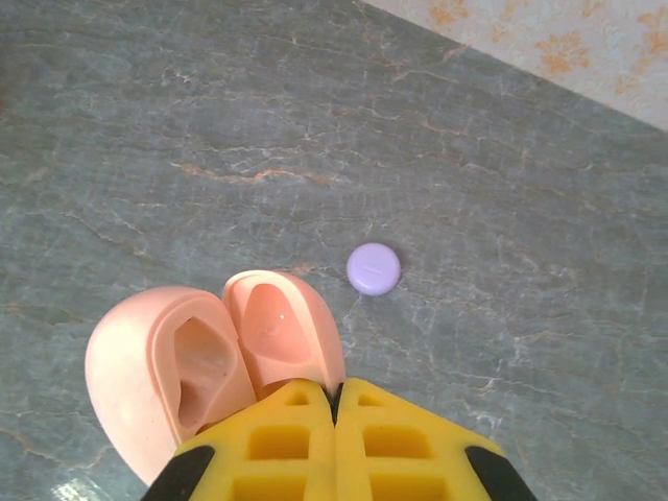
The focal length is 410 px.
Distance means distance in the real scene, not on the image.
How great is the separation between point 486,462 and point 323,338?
0.122ft

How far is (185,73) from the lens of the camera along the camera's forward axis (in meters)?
0.480

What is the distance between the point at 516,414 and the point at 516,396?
1.5 centimetres

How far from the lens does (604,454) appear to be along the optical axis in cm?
32.9

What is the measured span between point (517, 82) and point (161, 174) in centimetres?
41.2

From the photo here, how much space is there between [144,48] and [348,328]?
0.421 metres

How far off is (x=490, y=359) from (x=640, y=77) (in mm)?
330

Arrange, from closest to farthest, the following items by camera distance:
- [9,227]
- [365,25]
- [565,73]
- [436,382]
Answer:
[436,382] < [9,227] < [565,73] < [365,25]

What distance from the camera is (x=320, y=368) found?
0.084 m

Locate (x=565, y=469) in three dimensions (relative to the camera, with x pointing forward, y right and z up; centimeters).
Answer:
(32.6, 18.3, -17.9)

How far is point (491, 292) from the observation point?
0.379 m

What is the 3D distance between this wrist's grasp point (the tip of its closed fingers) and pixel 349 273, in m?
0.280

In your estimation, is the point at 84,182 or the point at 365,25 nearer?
the point at 84,182

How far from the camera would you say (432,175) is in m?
0.425

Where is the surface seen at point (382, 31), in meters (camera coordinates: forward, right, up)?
(0.500, 0.055, 0.265)

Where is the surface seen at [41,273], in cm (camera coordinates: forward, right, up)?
(39.1, -28.8, -2.6)

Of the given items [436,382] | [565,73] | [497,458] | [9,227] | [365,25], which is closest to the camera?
[497,458]

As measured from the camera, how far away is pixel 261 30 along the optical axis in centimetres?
50.3

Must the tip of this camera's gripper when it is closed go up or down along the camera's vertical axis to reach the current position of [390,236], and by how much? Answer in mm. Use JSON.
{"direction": "up", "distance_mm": 46}

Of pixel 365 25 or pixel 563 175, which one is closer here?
pixel 563 175

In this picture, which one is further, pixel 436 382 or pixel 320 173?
pixel 320 173

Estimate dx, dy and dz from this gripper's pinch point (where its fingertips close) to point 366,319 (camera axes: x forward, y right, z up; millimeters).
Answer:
(278, 26, -31)

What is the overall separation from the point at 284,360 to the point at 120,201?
1.314ft

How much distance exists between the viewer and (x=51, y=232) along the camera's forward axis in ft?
1.337

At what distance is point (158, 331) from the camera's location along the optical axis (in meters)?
0.070

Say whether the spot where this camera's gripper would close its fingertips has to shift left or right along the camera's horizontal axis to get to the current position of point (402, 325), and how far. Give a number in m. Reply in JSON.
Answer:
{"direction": "right", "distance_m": 0.058}

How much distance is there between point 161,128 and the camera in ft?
1.481
